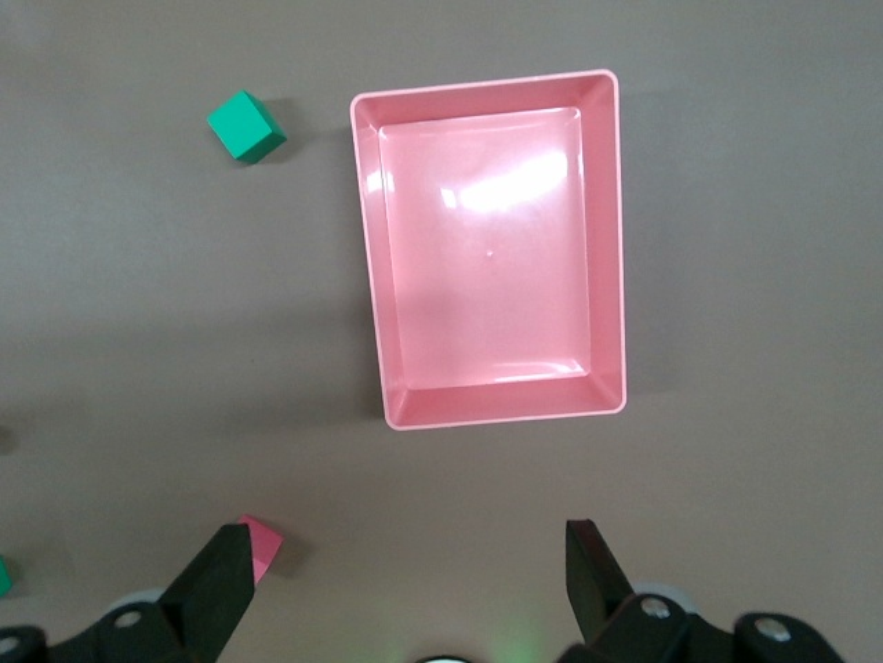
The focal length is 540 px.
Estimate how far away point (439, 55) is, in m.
0.559
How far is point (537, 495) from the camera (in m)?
0.657
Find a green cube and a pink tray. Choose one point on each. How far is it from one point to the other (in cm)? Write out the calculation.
Green cube: pixel (243, 125), depth ≈ 52.9 cm
Pink tray: pixel (489, 180), depth ≈ 58.4 cm
Difference in the image plane ≈ 25.2 cm
Depth difference = 58.4 - 52.9 = 5.5 cm
Straight-line distance = √(difference in the image plane² + depth difference²) = √(25.2² + 5.5²) = 25.8 cm
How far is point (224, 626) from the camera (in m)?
0.129
